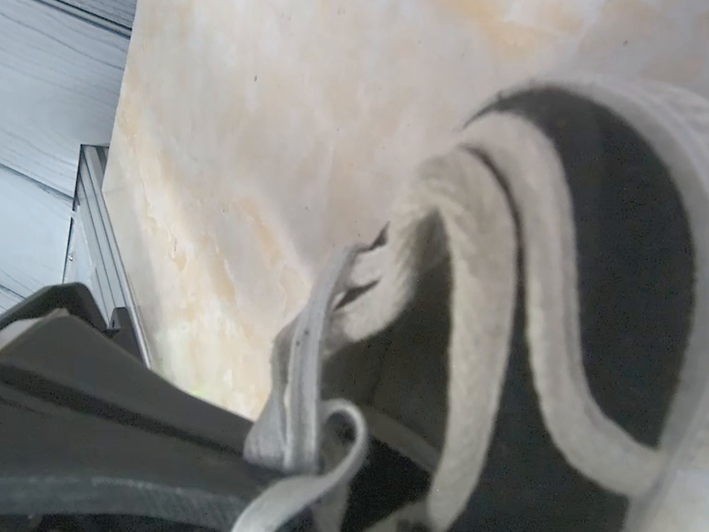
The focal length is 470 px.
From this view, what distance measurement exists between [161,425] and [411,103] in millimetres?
129

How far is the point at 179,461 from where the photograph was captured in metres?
0.089

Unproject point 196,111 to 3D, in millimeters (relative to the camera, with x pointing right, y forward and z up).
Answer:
(-104, 314, 95)

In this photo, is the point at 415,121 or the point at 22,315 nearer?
the point at 22,315

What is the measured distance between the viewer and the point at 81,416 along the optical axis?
9.4 centimetres

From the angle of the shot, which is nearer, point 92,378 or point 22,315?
point 92,378

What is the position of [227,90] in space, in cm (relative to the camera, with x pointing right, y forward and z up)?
(-7.5, 28.1, 9.7)

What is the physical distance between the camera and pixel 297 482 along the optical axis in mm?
87

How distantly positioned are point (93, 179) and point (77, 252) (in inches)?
3.72

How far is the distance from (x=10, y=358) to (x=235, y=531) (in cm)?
6.1

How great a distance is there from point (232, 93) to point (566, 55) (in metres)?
0.198

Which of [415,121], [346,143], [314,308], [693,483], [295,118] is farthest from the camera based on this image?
[295,118]

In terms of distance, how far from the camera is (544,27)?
135 millimetres

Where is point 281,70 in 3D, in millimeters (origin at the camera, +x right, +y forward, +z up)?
(-36, 237, 91)

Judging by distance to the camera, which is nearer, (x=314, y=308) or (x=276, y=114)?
(x=314, y=308)

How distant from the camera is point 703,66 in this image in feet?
0.352

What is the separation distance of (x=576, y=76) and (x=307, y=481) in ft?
0.384

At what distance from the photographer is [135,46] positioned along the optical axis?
1.333ft

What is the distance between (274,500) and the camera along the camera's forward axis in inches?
3.31

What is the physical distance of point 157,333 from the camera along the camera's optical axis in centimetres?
38.3

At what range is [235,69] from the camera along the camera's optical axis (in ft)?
0.896

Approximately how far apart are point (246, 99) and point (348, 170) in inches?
3.84

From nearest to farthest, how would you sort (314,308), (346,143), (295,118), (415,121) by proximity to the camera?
(314,308)
(415,121)
(346,143)
(295,118)
